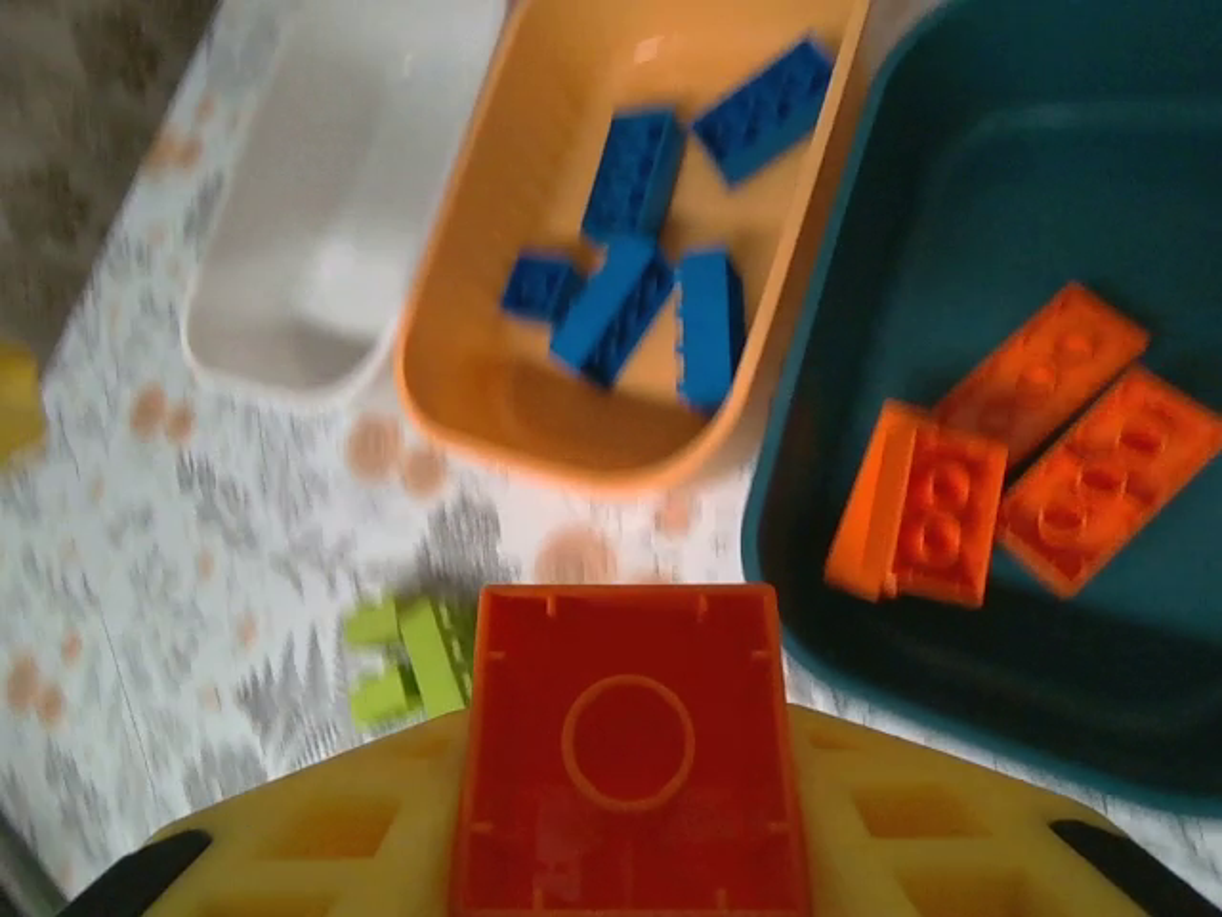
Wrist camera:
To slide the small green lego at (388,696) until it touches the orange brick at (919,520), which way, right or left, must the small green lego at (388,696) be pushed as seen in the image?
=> Right.
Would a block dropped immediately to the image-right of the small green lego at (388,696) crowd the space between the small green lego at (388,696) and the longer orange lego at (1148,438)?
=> Yes.
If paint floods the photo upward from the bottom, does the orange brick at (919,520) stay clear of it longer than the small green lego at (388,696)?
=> Yes.
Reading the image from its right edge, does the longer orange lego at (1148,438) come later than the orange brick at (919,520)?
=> No.
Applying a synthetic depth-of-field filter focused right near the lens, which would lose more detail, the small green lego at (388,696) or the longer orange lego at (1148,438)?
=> The small green lego.
